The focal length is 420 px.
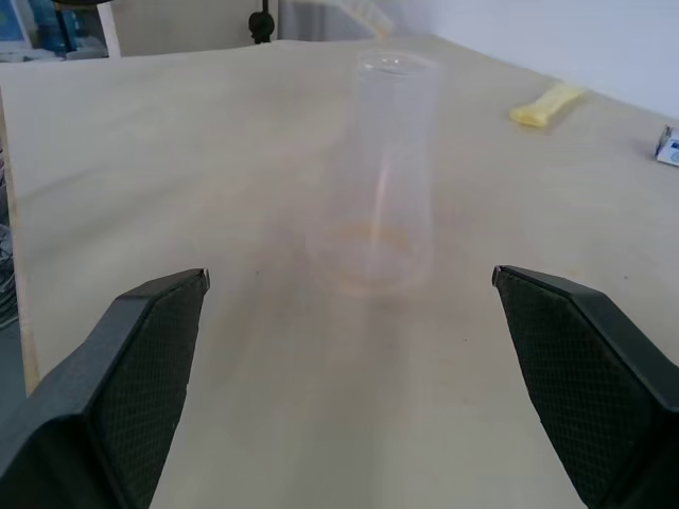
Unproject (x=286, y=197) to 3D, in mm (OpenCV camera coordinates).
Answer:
(-41, -48, 361)

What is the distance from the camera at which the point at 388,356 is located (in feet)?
0.775

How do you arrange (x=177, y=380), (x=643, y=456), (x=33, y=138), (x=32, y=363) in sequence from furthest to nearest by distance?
(x=33, y=138)
(x=32, y=363)
(x=177, y=380)
(x=643, y=456)

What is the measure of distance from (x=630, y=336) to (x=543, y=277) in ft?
0.081

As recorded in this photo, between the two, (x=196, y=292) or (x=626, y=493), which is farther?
(x=196, y=292)

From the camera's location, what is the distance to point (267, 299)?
264 mm

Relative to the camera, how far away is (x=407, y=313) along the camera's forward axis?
26.7cm

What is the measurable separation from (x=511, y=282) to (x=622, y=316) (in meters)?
0.029

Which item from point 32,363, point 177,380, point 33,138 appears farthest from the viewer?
point 33,138

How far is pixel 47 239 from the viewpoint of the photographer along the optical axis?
30.5 centimetres

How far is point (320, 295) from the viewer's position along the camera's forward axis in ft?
0.895

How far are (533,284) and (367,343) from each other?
0.540ft

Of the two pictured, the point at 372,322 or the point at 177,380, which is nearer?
the point at 177,380

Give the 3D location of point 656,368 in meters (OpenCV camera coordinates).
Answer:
(0.047, 0.017, 0.061)

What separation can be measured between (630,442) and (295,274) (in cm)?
23.7

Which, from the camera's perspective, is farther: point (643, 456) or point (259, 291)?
point (259, 291)

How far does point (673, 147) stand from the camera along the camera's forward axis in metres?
0.493

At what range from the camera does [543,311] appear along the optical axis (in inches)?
3.21

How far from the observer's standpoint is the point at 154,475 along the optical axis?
0.071m

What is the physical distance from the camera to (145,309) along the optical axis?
7.2 centimetres

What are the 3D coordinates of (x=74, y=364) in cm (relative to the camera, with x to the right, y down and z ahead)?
(-3.8, 1.6, 6.1)
